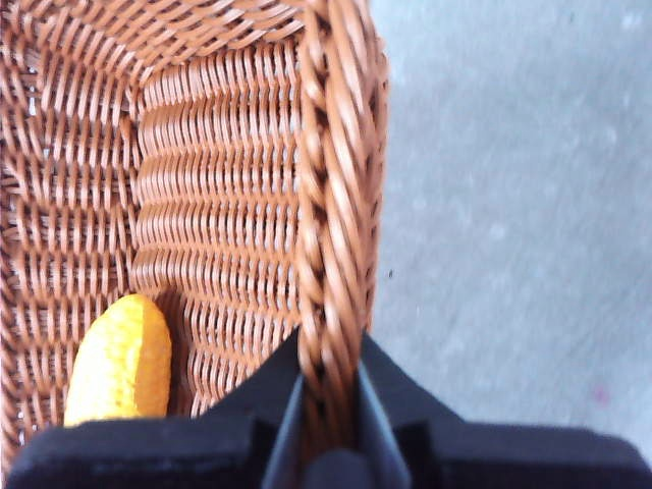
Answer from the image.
So how far is the basket near <336, 204> from pixel <199, 151> in cm? Use a full sentence. Answer: The Euclidean distance from the basket near <336, 204> to pixel <199, 151> measures 13.9cm.
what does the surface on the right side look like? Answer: it's a plain grayish surface with some faint mottling.
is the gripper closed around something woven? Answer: yes, it is
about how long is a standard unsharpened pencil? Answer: it's about 19 cm long, or roughly 7.5 inches.
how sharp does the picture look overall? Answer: it's a bit soft and grainy, with the gripper parts at the bottom looking blurry.
Which one's further back, the basket near <336, 204> or pixel <223, 295>? Use a full sentence. Answer: Measured from the camera, the farther of the basket near <336, 204> and pixel <223, 295> is pixel <223, 295>.
Give the depth of the yellow vegetable near <120, 362> relative to the camera. I need it in cm. Use a full sentence. Answer: In this image, the depth of the yellow vegetable near <120, 362> is roughly 18.3cm.
